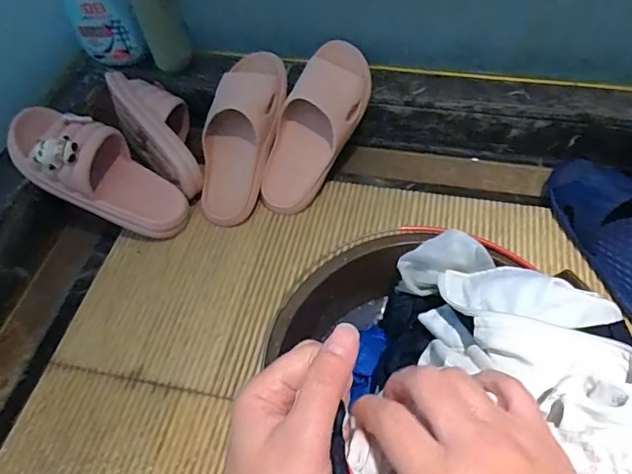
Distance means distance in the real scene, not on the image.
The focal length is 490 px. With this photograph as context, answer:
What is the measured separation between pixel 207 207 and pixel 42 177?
208mm

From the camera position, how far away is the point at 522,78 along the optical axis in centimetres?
70.3

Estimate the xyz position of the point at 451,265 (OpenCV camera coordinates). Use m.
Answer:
(0.120, 0.025, 0.427)

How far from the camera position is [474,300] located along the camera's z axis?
38.4 cm

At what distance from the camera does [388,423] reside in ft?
0.738

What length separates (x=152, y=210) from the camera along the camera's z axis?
0.697 m

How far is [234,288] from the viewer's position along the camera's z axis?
657 millimetres

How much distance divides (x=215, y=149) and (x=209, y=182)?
0.049 meters

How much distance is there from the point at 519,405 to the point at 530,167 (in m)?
0.580

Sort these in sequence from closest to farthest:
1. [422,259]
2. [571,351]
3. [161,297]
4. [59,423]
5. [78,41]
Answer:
1. [571,351]
2. [422,259]
3. [59,423]
4. [161,297]
5. [78,41]

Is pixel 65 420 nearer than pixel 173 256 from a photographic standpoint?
Yes

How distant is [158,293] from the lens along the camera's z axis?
2.136ft

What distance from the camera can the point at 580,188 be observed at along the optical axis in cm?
64.4

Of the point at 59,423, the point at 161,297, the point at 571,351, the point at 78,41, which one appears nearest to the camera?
the point at 571,351

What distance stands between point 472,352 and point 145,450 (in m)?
0.388

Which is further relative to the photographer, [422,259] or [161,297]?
[161,297]

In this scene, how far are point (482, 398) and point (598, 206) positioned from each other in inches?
19.31

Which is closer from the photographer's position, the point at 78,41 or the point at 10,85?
the point at 10,85

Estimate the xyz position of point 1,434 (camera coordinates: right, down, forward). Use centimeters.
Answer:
(-36.7, 23.1, 58.9)

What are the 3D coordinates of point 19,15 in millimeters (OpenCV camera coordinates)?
(-385, -288, 654)

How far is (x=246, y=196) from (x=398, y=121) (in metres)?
0.253

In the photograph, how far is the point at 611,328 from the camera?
352mm

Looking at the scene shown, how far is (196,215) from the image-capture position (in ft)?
2.352
